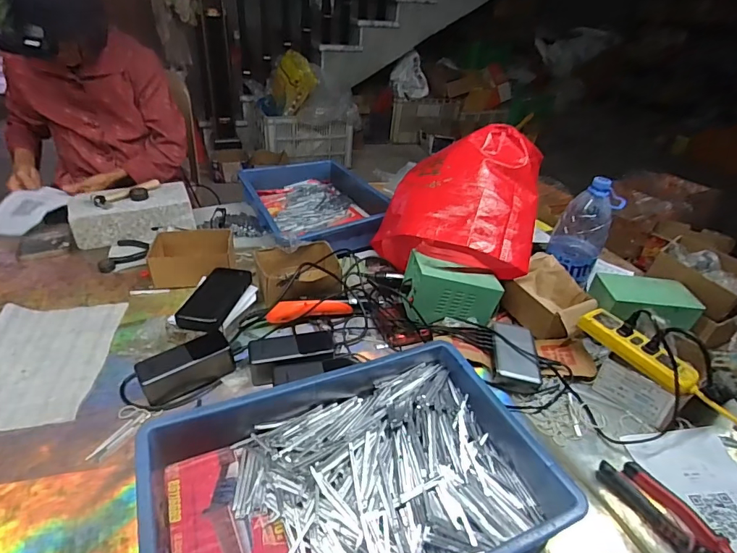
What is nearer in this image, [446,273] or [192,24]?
[446,273]

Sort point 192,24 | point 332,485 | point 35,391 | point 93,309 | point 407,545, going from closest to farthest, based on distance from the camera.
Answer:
point 407,545 → point 332,485 → point 35,391 → point 93,309 → point 192,24

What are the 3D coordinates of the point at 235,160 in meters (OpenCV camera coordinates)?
(-0.718, -0.628, 2.398)

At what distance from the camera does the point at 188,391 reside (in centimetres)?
65.5

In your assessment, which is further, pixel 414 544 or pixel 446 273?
pixel 446 273

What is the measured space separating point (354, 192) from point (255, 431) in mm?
717

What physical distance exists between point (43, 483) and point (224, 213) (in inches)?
25.60

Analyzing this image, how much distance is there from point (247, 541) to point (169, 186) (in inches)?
33.10

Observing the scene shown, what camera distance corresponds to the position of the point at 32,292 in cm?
82.5

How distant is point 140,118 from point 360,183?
0.599 metres

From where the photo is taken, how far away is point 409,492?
510 mm

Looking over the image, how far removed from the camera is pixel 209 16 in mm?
2245

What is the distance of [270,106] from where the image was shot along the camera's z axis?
94.41 inches

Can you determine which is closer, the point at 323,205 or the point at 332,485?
the point at 332,485

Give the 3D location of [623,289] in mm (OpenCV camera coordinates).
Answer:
(469, 25, 815)

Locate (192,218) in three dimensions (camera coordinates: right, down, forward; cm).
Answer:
(-40.9, -13.4, 103.1)

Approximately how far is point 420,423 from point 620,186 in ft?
6.529

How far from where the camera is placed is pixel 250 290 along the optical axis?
804 millimetres

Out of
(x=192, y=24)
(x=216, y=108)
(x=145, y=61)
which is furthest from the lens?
(x=216, y=108)

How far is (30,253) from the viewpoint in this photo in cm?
92.8

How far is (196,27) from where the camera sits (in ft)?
7.476

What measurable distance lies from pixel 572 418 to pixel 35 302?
36.71 inches

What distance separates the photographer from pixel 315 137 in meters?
2.522
